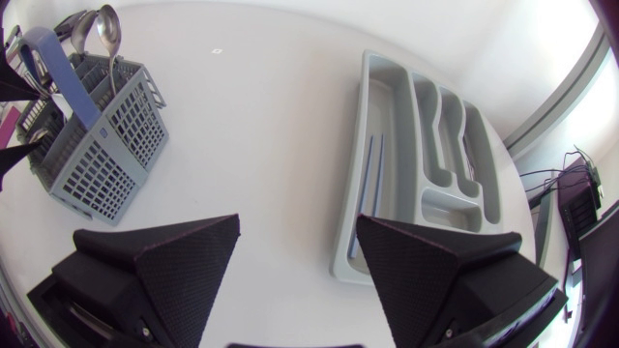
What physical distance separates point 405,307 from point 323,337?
0.173 metres

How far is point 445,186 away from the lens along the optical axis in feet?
0.819

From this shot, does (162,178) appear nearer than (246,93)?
Yes

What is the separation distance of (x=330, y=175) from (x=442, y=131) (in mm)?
260

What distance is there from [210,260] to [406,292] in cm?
7.4

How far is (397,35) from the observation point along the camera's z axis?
498 mm

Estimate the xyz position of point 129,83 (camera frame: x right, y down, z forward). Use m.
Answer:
(-0.155, -0.072, 0.145)

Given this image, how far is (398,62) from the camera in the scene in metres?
0.340

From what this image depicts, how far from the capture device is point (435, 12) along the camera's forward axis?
397 mm

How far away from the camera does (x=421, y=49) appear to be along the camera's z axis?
509 mm

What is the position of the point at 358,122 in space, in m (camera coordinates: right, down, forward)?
(0.070, -0.049, 0.258)

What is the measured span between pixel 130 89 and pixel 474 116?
561 millimetres

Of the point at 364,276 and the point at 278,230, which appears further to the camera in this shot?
the point at 278,230

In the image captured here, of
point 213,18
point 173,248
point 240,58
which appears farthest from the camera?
point 213,18

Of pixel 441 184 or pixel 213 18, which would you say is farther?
pixel 213 18

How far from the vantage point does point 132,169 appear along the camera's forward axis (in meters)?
0.187

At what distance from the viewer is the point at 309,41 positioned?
1.395 ft

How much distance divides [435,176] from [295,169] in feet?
0.673

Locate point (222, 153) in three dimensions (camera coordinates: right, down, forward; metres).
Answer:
(-0.096, -0.012, 0.259)

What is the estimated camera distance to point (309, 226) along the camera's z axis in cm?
23.4

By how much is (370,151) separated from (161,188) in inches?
10.91

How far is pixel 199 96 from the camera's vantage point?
29.8 centimetres

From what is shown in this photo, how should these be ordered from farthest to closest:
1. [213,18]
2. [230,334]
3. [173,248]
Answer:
[213,18] → [230,334] → [173,248]
